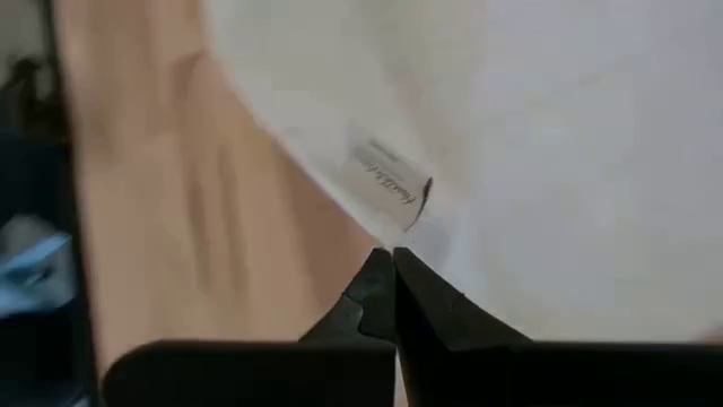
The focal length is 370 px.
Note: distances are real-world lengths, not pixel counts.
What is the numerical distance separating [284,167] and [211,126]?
0.263 feet

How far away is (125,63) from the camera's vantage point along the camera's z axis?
0.35m

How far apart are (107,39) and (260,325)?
1.042 ft

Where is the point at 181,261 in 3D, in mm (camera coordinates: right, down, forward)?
(-154, 49, 317)

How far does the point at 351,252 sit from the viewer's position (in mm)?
303

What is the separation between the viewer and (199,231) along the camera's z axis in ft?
1.05

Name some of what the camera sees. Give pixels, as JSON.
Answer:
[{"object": "small sewn label", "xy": [393, 189]}]

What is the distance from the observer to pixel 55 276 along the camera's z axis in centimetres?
32.0

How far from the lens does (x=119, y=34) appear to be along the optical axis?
1.184ft

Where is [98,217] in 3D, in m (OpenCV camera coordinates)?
(-0.236, 0.012, 0.330)

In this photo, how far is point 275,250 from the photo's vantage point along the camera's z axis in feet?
1.02

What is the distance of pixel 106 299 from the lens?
0.32m

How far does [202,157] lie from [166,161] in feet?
0.11

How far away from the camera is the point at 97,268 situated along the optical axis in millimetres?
322

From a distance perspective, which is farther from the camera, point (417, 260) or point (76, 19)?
point (76, 19)

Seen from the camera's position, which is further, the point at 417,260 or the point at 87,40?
the point at 87,40

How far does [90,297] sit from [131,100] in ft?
0.60

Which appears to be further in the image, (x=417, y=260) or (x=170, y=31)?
(x=170, y=31)
